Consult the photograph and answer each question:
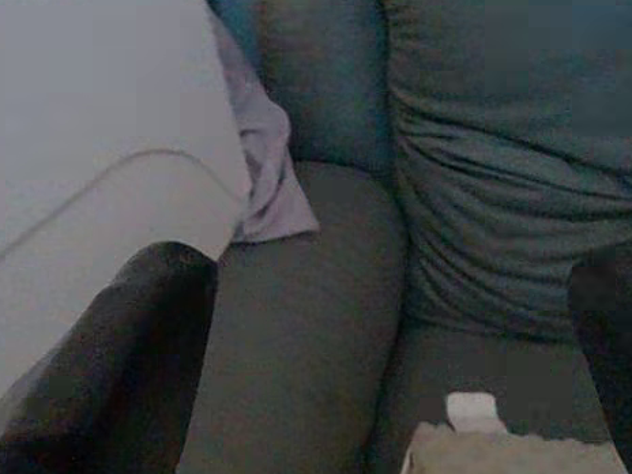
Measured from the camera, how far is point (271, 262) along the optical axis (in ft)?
1.592

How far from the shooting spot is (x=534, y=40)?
481 mm

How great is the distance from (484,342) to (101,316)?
0.537 meters

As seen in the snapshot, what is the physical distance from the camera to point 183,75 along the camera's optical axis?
417 millimetres

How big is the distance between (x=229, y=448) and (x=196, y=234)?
16.8cm

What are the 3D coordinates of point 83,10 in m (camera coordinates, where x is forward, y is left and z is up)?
(0.314, 0.128, 0.125)

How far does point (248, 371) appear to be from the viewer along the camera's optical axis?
0.387 metres

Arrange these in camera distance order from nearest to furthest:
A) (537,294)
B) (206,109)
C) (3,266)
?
(3,266), (206,109), (537,294)

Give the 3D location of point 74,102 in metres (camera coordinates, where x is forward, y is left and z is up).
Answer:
(0.308, 0.130, 0.072)

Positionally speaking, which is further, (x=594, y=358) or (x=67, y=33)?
(x=67, y=33)

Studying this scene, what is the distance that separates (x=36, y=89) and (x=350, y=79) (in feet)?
1.278

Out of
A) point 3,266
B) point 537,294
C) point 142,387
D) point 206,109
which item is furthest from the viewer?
point 537,294

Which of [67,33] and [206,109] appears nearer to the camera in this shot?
[67,33]

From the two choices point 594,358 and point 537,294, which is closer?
point 594,358

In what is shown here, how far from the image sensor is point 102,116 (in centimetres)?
33.1

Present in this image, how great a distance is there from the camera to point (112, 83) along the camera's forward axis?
1.113 feet

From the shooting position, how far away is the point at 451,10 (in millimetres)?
507

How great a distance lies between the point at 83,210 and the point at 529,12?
0.400 metres

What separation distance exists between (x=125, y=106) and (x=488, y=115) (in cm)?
33.0

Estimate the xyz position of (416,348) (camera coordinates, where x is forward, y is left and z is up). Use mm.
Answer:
(572, -105, -117)

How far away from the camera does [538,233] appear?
0.521 meters

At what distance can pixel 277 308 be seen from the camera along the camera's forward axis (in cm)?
44.2

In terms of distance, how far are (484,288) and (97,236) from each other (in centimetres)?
37.9
